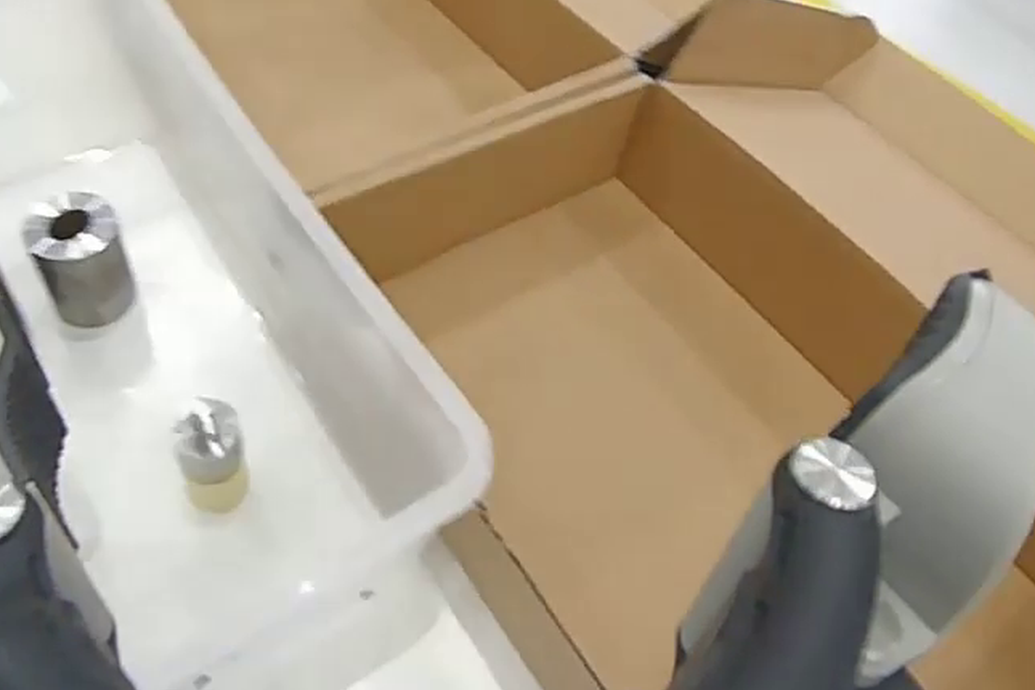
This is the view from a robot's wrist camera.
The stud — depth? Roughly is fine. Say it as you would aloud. twenty-eight centimetres
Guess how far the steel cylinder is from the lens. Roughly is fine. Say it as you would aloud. thirty-two centimetres
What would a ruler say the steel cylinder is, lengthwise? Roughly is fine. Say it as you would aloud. six centimetres
